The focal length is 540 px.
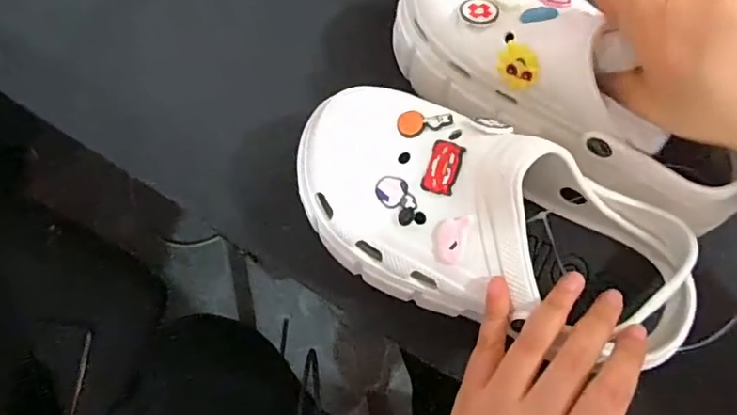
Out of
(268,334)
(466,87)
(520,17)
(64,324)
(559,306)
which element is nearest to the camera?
(559,306)

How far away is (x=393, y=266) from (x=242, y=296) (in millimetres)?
867

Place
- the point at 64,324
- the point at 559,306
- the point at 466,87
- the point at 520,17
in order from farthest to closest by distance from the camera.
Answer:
the point at 64,324 > the point at 466,87 > the point at 520,17 > the point at 559,306

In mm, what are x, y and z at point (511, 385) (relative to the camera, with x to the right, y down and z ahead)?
(72, 89, 268)

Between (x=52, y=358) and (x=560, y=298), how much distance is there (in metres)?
0.644

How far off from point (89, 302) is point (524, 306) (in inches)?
23.90

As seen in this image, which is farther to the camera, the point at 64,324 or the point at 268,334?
the point at 268,334

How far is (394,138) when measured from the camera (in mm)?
324

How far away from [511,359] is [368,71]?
0.252 m

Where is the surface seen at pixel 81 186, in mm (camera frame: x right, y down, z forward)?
(-399, -28, 756)

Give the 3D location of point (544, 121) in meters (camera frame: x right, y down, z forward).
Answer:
(0.110, -0.053, 0.339)

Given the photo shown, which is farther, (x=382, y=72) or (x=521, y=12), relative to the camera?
(x=382, y=72)

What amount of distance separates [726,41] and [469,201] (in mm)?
136

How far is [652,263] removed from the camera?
12.35 inches

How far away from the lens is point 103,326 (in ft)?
2.339

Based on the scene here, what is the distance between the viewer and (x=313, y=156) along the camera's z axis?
33.1 centimetres

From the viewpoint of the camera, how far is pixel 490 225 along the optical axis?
0.296m

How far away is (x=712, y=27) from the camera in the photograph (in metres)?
0.242

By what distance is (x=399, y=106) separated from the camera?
13.04 inches

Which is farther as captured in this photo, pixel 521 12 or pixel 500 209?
pixel 521 12

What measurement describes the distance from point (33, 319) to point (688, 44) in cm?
73.1

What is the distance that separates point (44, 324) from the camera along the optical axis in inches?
26.51

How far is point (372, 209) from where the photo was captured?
0.315 m
